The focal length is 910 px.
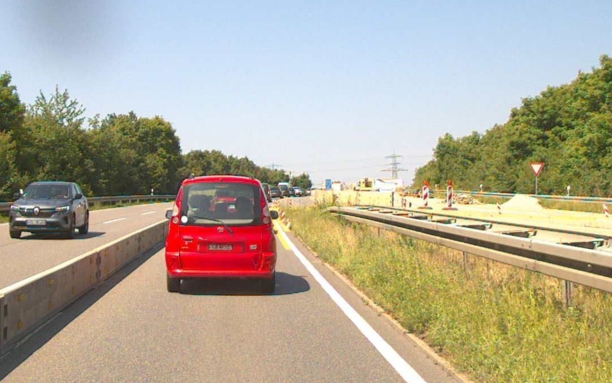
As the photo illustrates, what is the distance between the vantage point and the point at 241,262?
12.8 metres

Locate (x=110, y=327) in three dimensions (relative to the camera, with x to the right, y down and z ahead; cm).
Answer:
(-214, 142, 992)

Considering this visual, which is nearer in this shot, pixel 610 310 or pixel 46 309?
pixel 610 310

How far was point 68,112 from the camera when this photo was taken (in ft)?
201

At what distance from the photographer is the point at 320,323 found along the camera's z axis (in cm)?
1048

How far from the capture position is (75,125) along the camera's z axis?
63.1 metres

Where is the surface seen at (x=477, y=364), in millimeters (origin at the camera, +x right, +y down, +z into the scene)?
(1373, 1321, 7487)

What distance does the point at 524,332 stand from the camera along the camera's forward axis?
24.8 ft

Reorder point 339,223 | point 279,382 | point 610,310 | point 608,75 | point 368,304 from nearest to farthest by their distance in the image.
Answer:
point 279,382, point 610,310, point 368,304, point 339,223, point 608,75

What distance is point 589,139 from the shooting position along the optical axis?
6837 centimetres

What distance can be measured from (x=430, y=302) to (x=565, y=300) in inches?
51.9

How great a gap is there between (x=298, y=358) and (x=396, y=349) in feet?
3.52

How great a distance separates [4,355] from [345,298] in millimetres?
5706

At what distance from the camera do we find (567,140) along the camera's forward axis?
81237 mm

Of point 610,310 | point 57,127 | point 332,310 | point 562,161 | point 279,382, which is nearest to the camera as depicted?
point 279,382

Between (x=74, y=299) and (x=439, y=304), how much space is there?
4.82 m

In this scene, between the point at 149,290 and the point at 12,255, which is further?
the point at 12,255

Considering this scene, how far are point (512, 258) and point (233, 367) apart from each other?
349 cm

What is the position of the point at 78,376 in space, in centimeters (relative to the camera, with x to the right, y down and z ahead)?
(-184, 143, 730)

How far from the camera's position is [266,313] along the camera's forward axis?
11.3m

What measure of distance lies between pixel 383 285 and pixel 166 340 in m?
3.58

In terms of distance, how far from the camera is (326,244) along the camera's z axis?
2146 cm

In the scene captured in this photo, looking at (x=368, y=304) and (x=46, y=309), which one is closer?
(x=46, y=309)
